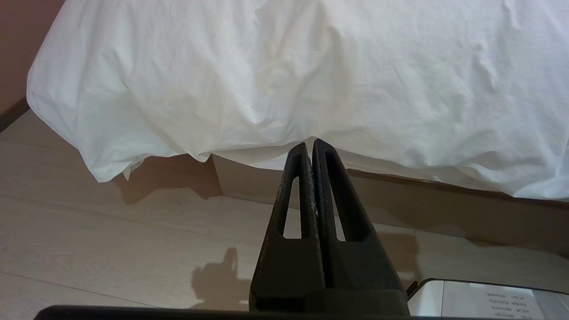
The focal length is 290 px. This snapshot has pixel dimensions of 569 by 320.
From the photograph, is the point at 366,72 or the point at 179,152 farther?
the point at 179,152

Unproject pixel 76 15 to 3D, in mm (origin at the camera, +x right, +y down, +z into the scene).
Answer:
(-334, -236, 455)

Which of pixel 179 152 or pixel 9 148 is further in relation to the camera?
pixel 9 148

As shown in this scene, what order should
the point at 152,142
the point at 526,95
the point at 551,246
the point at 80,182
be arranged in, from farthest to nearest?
the point at 80,182, the point at 551,246, the point at 152,142, the point at 526,95

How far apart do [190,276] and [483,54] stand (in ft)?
2.396

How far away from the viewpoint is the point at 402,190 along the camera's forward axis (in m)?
0.680

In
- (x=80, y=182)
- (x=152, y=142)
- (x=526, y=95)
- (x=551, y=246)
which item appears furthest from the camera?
(x=80, y=182)

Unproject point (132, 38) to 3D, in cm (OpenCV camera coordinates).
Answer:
(-21.5, -17.5, 40.0)

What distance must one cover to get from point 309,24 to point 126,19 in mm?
258

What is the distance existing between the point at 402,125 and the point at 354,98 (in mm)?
75

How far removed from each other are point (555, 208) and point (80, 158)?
4.276ft

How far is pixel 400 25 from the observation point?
13.49 inches

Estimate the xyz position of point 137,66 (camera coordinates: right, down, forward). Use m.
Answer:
(-0.209, -0.136, 0.403)

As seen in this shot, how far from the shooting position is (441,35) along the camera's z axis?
13.55 inches

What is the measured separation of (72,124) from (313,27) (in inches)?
16.49

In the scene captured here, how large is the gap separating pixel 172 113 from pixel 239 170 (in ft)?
1.075

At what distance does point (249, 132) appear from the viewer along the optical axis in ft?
1.384

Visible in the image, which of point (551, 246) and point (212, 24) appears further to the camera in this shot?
point (551, 246)

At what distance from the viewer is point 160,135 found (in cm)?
50.5

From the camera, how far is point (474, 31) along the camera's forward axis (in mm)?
344

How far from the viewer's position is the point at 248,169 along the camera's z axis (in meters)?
0.735

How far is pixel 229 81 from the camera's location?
15.21 inches

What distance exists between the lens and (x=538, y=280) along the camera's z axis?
731 mm
